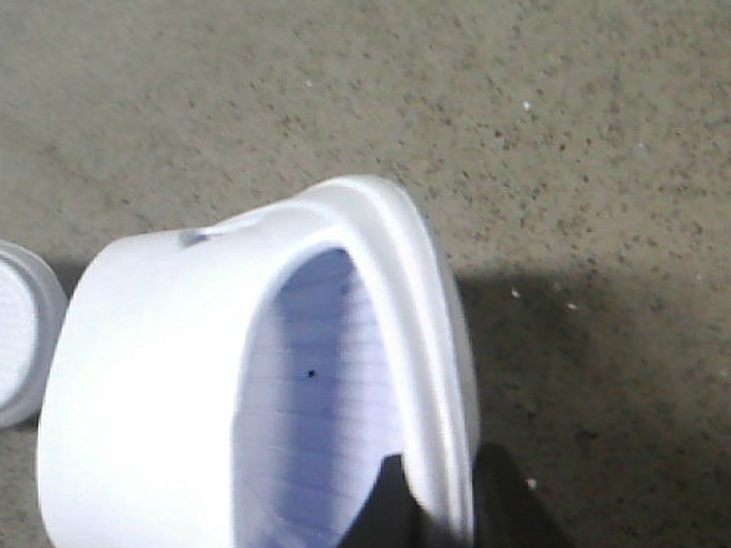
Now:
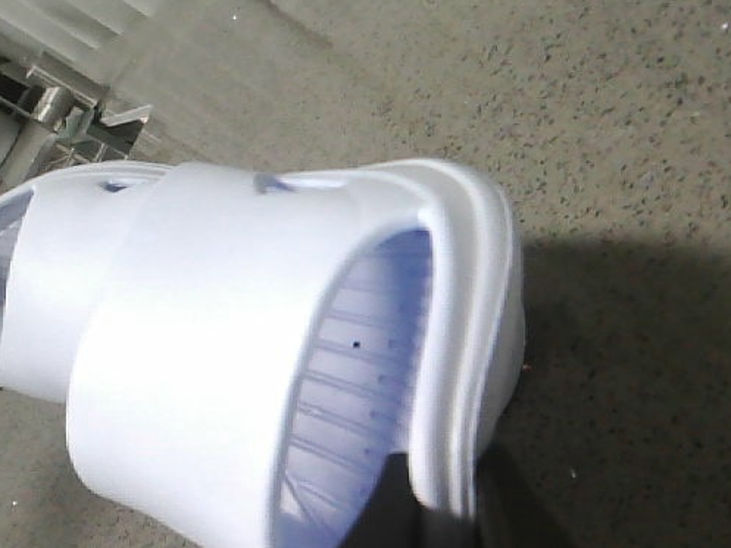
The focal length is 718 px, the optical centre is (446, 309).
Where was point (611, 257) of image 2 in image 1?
hidden
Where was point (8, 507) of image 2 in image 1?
out of view
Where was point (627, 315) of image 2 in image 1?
hidden
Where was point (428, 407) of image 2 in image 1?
moved
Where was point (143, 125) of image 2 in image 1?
out of view
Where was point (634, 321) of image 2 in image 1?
hidden
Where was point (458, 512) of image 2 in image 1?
moved
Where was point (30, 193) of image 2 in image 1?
out of view
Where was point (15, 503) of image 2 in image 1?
out of view
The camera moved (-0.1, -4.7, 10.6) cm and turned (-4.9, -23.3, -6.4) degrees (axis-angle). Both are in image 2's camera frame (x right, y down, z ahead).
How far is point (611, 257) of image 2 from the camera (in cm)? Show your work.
Match in image 1: hidden, so can't triangulate
Estimated depth ≈ 24.6 cm
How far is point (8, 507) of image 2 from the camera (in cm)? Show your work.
Match in image 1: out of view, so can't triangulate
Estimated depth ≈ 56.9 cm
